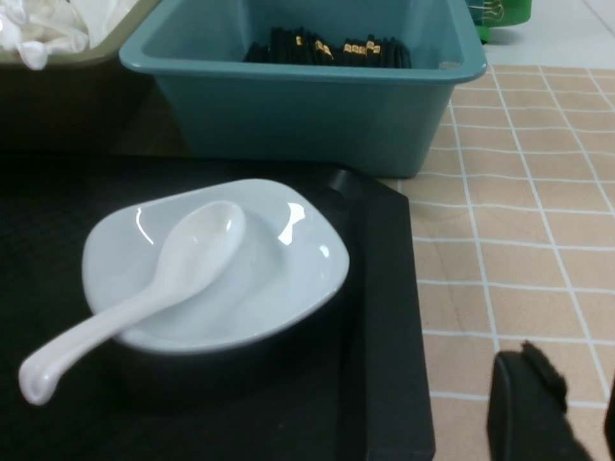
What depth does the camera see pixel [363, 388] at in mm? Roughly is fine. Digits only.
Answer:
240
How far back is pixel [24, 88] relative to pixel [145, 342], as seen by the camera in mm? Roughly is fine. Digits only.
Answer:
123
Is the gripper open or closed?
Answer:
The gripper looks open, with a gap between its black fingers.
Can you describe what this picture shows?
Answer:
A white spoon rests in a shallow white dish on a black tray, with a teal bin of black items and a brown bin of white items behind it, next to a tan surface with a white grid pattern.
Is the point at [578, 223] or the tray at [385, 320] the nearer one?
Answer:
tray
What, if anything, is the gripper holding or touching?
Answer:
Nothing that can be seen
